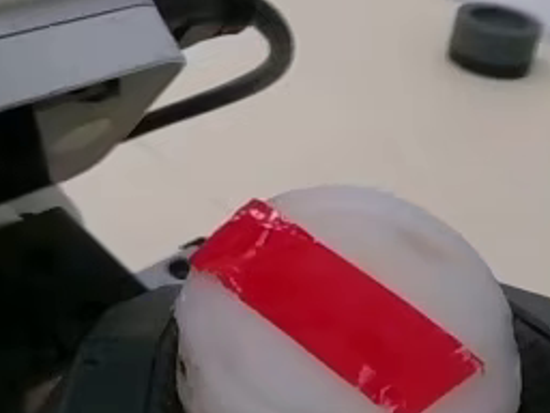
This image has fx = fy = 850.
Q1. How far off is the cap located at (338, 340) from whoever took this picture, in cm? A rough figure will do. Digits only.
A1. 8

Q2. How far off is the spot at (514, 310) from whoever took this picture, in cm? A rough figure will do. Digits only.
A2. 9

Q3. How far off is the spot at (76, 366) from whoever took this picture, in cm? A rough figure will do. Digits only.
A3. 8

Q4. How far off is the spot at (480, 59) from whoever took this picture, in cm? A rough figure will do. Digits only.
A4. 61

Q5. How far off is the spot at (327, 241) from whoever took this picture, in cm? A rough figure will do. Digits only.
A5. 9

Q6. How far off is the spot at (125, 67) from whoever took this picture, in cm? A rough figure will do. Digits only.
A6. 11

